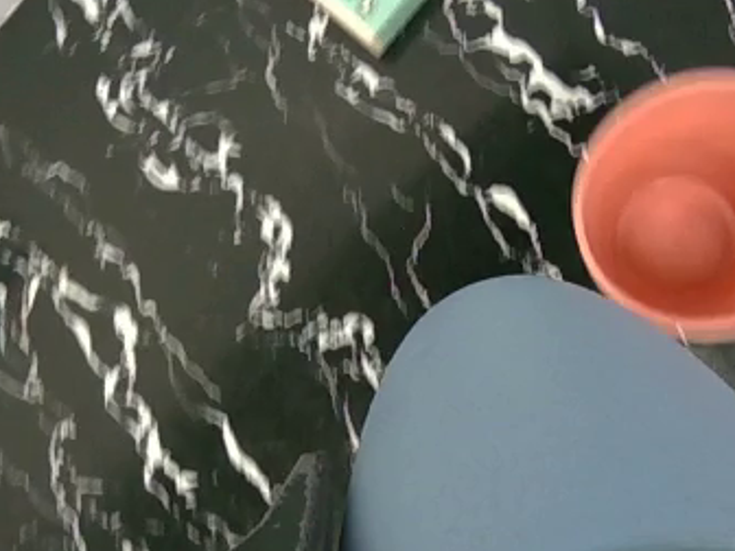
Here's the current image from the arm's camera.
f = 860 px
> between the surface at x=121, y=239 and the blue cup at x=589, y=479 which is further from camera
The surface at x=121, y=239
> Report the depth value at the surface at x=154, y=31. Roughly is fine. Spell it out.
Four hundred ninety-four millimetres
> Work out how far the surface at x=329, y=283 is from the camera's viewpoint. Roughly is fine. Spell it out.
Four hundred sixty millimetres
